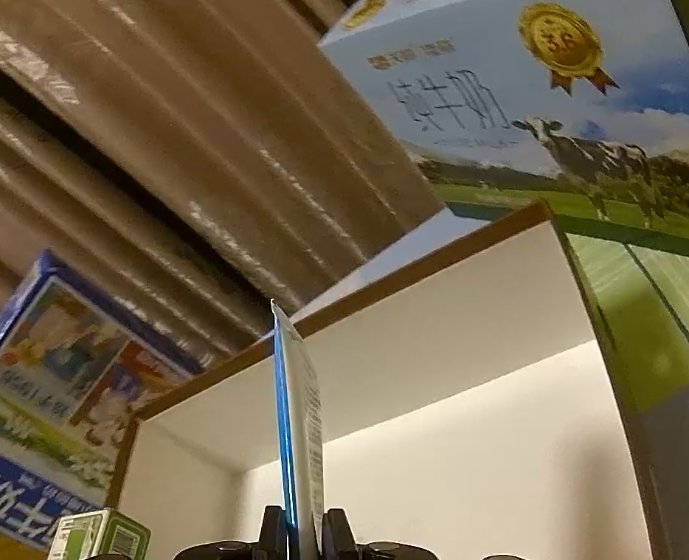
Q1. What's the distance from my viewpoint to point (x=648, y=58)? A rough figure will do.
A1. Point (x=648, y=58) has a depth from the camera of 0.23 metres.

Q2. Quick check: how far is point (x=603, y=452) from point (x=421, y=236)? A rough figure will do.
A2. Measured in 3D, the distance from point (x=603, y=452) to point (x=421, y=236) is 0.29 metres.

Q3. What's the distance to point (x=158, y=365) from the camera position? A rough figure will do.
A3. Looking through the camera, point (x=158, y=365) is about 0.52 metres away.

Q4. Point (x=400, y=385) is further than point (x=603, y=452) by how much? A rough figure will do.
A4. Taking point (x=603, y=452) as the reference, point (x=400, y=385) is farther away by 0.09 metres.

